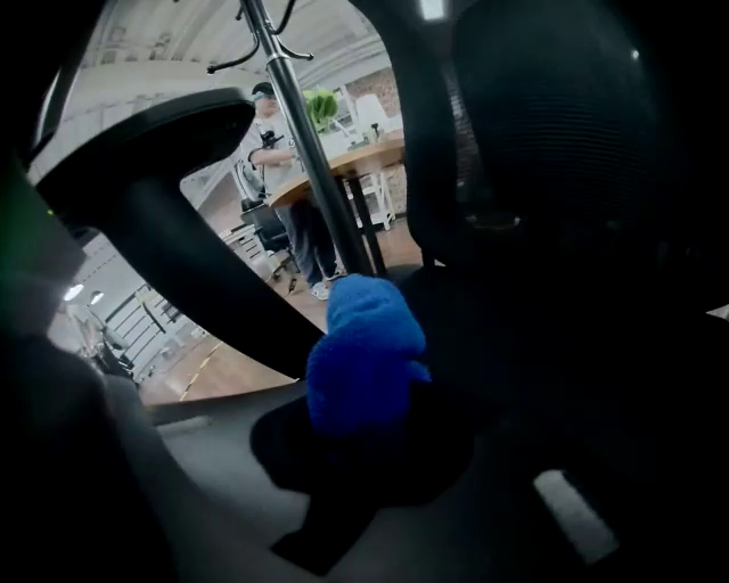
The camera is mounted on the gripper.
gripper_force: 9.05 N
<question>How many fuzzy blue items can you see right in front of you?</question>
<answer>Just one.</answer>
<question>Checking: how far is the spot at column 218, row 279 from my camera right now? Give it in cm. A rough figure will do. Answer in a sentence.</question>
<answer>Looking through the camera, the spot at column 218, row 279 is about 9 centimeters away.</answer>
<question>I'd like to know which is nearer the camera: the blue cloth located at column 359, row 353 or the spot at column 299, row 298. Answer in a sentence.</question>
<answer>Measured from the camera, the closer of the blue cloth located at column 359, row 353 and the spot at column 299, row 298 is the blue cloth located at column 359, row 353.</answer>
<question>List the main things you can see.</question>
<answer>Fuzzy blue item, black office chair, coat stand, table, person, green plant</answer>
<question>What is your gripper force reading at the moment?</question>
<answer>9.05 N</answer>
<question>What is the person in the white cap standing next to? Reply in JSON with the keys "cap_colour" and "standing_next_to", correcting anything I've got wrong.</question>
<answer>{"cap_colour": "black, not white", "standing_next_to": "a wooden-topped table"}</answer>
